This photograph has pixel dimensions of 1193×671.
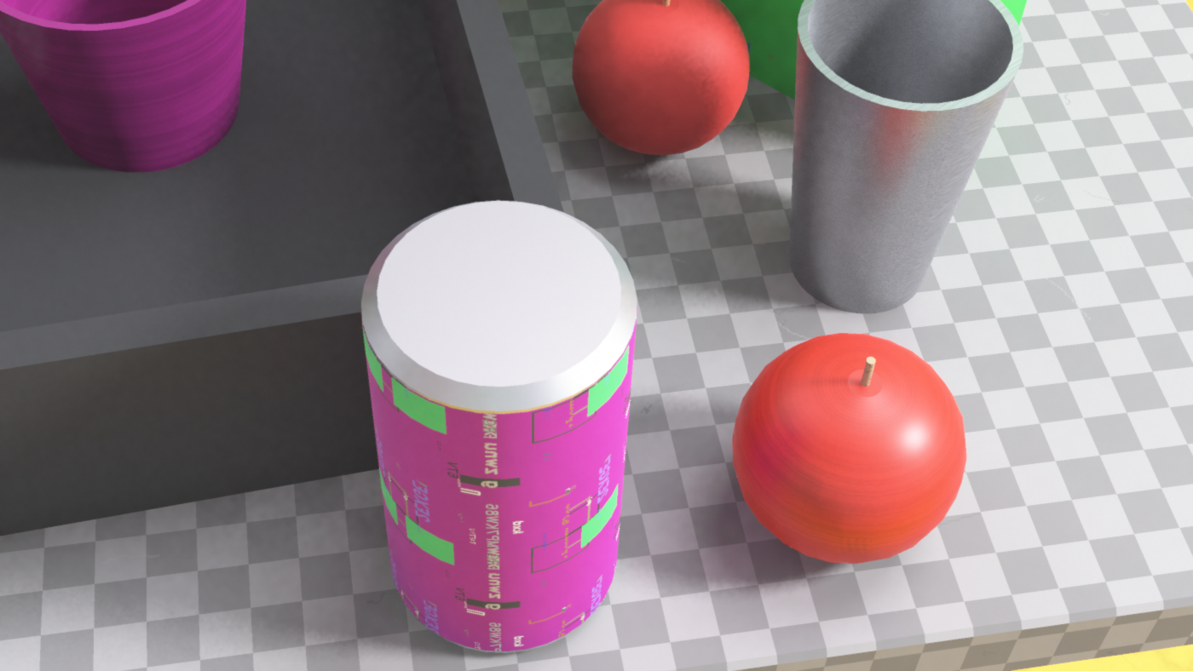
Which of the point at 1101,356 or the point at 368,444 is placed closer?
the point at 368,444

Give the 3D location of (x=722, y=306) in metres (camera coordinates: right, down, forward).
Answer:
(0.042, -0.010, 0.557)

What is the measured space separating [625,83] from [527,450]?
203 millimetres

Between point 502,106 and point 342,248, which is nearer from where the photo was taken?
point 502,106

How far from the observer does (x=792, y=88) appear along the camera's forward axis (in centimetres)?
61.8

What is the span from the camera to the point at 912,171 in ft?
1.624

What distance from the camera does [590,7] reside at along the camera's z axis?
651mm

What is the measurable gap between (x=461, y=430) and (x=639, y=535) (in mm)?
126

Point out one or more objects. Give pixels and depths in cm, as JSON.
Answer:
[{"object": "can", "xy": [501, 418], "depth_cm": 38.3}]

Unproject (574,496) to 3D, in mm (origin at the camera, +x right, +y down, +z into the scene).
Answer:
(-5, 40, 419)

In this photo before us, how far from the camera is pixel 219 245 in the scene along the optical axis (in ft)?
1.846

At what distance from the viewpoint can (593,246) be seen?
0.408m

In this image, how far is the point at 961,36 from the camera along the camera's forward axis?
0.519 meters

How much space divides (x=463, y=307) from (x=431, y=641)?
0.124 m

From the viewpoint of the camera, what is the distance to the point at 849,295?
0.550m

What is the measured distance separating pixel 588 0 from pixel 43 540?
297mm

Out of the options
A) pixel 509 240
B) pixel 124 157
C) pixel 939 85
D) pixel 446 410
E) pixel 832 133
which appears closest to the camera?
pixel 446 410

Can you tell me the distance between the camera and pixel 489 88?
0.511 meters
